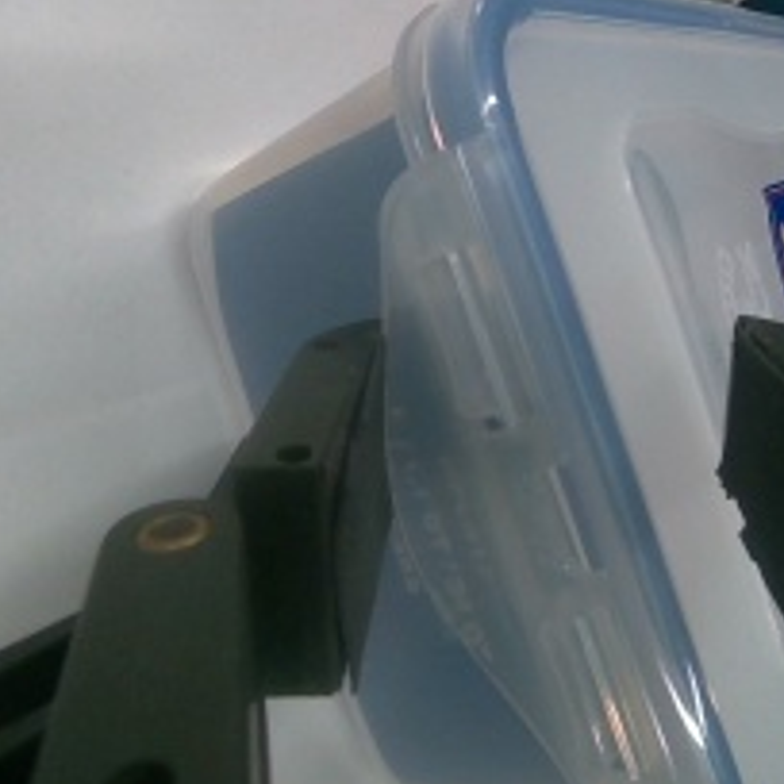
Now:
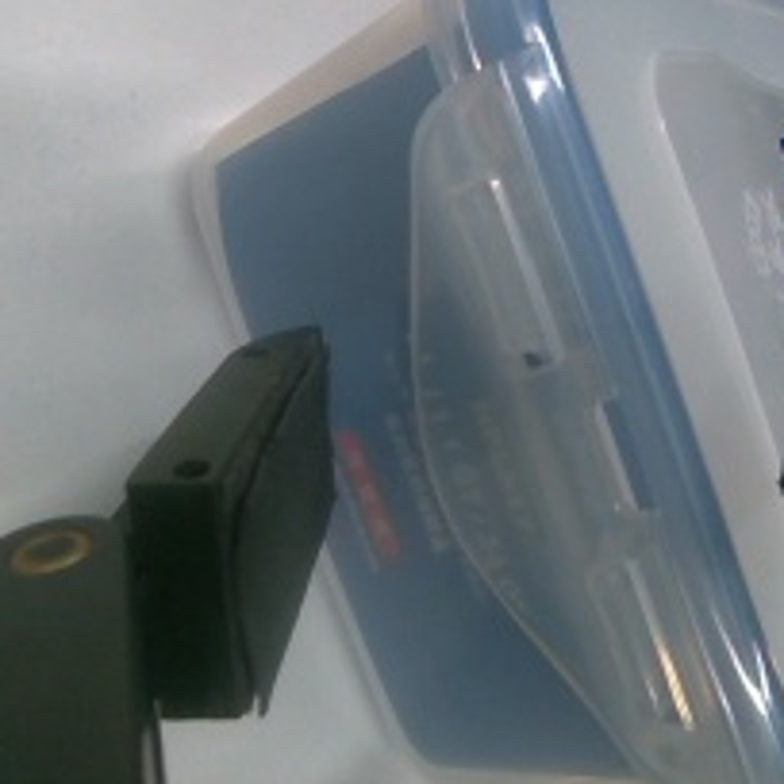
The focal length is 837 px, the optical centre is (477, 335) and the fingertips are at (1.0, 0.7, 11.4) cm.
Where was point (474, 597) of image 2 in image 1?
[444, 637]
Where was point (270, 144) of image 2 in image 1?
[261, 196]
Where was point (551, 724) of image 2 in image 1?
[514, 762]
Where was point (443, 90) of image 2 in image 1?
[410, 166]
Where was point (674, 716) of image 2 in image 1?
[621, 766]
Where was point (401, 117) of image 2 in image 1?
[378, 180]
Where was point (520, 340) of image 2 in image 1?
[477, 404]
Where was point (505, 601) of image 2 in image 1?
[469, 646]
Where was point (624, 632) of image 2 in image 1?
[575, 687]
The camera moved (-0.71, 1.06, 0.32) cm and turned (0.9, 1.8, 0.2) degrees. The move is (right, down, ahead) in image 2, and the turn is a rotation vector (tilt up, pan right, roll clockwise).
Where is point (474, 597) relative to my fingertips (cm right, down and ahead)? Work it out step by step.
Same point in image 1: (444, 637)
Lens distortion: small
Without the rotation = (444, 637) rotated by (-0.9, -1.8, -0.2) degrees = (418, 653)
Parallax in x = 418 − 474 = -56 px
Pixels from centre = 418 − 477 = -59 px
Depth = (focal length × move right − pixels from centre × move ahead) / parallax = (837 × (-0.71) − (-59) × 0.32) / (-56) = (-594.27 − (-18.88)) / (-56) = -575.39 / (-56) = 10.3 cm
Right of the camera = (x − centre x) × depth / focal length = (474 − 477) × 10.3 / 837 = 0.0 cm
Down from the camera = (y − centre y) × depth / focal length = (597 − 335) × 10.3 / 837 = 3.2 cm
Offset = (right, down, depth) − fingertips = (0.0, 3.2, 10.3) − (1.0, 0.7, 11.4) = (-1.0, 2.5, -1.1) cm
Would the fingertips close on that exact spot? no
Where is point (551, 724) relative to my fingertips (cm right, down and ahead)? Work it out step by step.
Same point in image 1: (514, 762)
Lens distortion: small
Without the rotation = (514, 762) rotated by (-0.9, -1.8, -0.2) degrees = (489, 778)
Parallax in x = 489 − 551 = -62 px
Pixels from centre = 489 − 477 = 12 px
Depth = (focal length × move right − pixels from centre × move ahead) / parallax = (837 × (-0.71) − 12 × 0.32) / (-62) = (-594.27 − 3.84) / (-62) = -598.11 / (-62) = 9.6 cm
Right of the camera = (x − centre x) × depth / focal length = (551 − 477) × 9.6 / 837 = 0.8 cm
Down from the camera = (y − centre y) × depth / focal length = (724 − 335) × 9.6 / 837 = 4.5 cm
Offset = (right, down, depth) − fingertips = (0.8, 4.5, 9.6) − (1.0, 0.7, 11.4) = (-0.2, 3.8, -1.8) cm
Would the fingertips close on that exact spot? no
